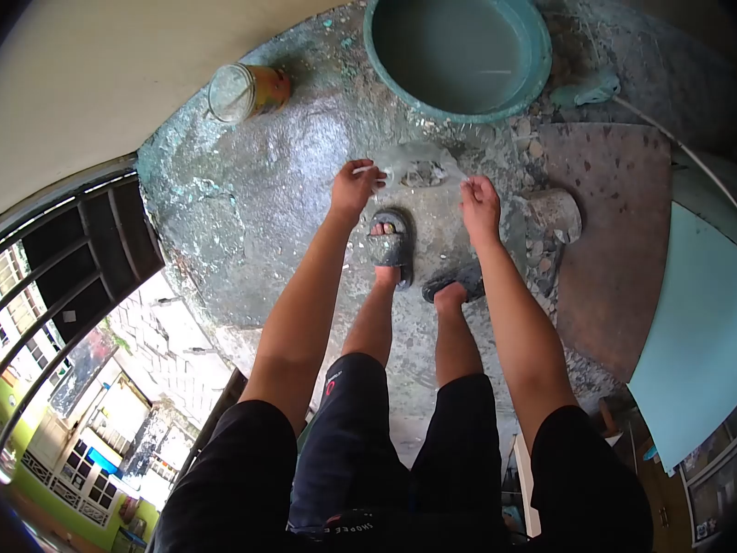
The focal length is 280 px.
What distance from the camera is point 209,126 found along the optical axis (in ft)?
2.823

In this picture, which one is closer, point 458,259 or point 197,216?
point 458,259

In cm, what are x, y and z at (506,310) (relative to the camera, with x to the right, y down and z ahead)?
(20.0, 5.0, 37.7)

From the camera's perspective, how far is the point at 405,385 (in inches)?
52.93

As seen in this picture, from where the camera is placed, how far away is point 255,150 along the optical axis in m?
0.878

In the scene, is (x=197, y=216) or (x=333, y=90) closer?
(x=333, y=90)

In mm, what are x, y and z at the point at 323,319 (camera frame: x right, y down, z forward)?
(-61, 59, 384)

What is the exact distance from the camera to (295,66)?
26.61 inches

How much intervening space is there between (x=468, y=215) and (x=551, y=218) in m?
0.365

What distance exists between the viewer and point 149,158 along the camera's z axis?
103.1 cm

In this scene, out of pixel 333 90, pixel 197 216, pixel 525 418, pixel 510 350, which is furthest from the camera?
pixel 197 216

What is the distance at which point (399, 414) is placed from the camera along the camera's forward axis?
1494 mm

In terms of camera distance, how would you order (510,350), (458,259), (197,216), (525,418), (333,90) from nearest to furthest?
(525,418)
(510,350)
(333,90)
(458,259)
(197,216)

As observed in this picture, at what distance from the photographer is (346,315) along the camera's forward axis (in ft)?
3.795

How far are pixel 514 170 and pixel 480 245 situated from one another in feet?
1.578

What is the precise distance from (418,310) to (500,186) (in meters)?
0.546

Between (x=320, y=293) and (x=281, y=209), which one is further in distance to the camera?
(x=281, y=209)

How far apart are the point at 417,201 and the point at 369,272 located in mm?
324

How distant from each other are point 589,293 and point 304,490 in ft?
3.254

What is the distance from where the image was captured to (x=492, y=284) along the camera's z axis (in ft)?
1.329

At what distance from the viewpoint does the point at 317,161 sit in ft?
2.755

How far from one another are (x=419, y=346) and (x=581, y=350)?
0.717 metres

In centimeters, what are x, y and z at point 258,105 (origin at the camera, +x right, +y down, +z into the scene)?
(-30.3, -46.4, 63.0)
